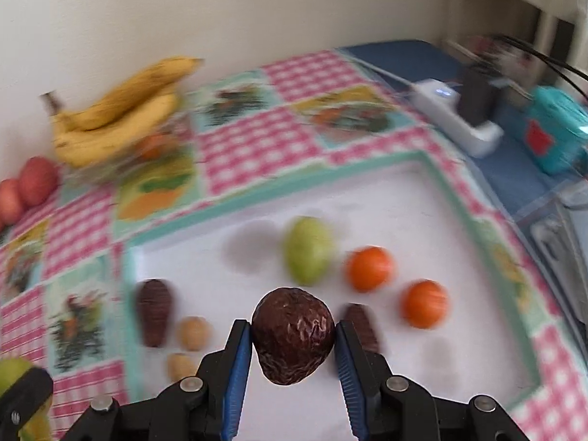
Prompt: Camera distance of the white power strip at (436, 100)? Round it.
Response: 29 centimeters

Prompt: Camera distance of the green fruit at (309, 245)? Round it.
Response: 21 centimeters

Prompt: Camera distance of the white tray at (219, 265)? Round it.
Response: 25 centimeters

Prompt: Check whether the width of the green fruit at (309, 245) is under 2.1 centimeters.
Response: no

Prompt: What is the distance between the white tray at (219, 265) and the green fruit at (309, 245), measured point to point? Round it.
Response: 9 centimeters

